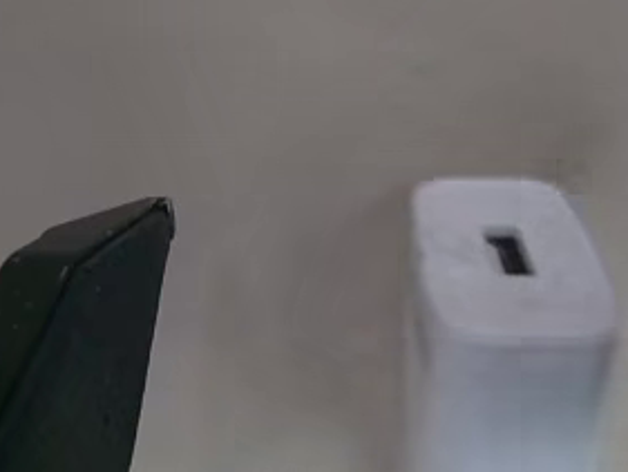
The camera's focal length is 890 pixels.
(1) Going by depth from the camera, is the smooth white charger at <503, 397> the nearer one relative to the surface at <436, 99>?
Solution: yes
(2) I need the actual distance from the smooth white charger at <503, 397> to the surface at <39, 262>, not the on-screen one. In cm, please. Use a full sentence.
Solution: Taking depth into account, the smooth white charger at <503, 397> and the surface at <39, 262> are 5.0 cm apart.
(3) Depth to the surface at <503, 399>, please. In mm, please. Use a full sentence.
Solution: Along the camera's viewing axis, the surface at <503, 399> is 96 mm out.
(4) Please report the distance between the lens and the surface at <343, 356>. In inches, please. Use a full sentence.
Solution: Along the camera's viewing axis, the surface at <343, 356> is 5.0 in out.
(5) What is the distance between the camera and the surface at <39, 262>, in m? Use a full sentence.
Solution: In camera coordinates, the surface at <39, 262> has a depth of 0.077 m.
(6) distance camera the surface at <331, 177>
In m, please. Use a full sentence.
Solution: The surface at <331, 177> lies at roughly 0.120 m from the camera.
